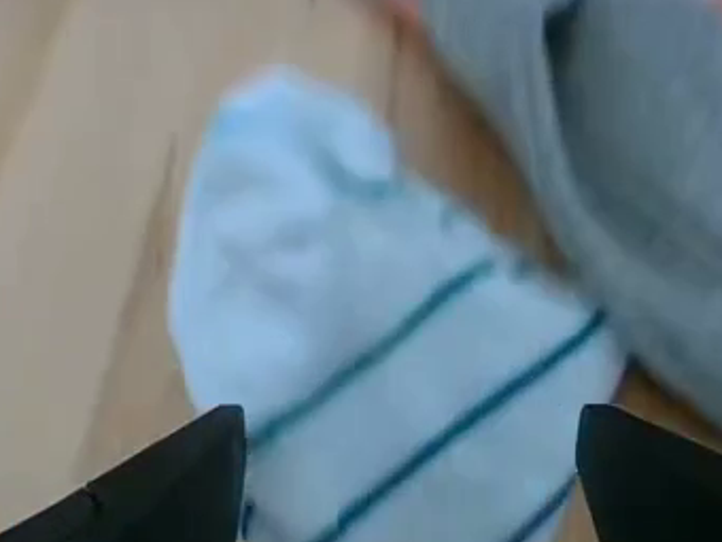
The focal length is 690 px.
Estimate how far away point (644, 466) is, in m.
0.09
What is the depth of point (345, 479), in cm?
12.0
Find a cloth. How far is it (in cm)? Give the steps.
Location: (413, 364)
Endpoints: (171, 322), (569, 486)
Span in the image = √((569 - 171)² + (486 - 322)²) = 430 px
True span ≈ 8.3 cm
Depth = focal length × true span / span in the image = 690 × 8.3 / 430 = 13.3 cm
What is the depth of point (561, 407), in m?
0.12
